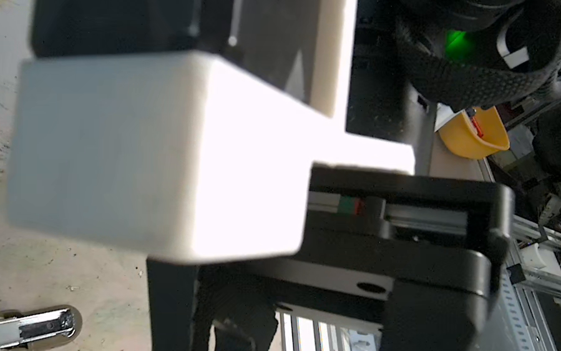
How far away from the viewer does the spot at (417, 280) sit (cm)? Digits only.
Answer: 10.0
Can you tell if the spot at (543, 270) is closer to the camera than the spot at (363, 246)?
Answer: no
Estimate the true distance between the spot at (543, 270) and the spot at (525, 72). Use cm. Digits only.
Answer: 80.1
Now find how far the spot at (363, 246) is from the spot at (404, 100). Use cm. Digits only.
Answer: 5.3
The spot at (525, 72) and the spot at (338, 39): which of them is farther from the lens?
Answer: spot at (525, 72)
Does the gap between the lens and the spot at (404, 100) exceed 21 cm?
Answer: no
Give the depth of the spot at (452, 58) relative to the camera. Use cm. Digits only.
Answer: 13.4
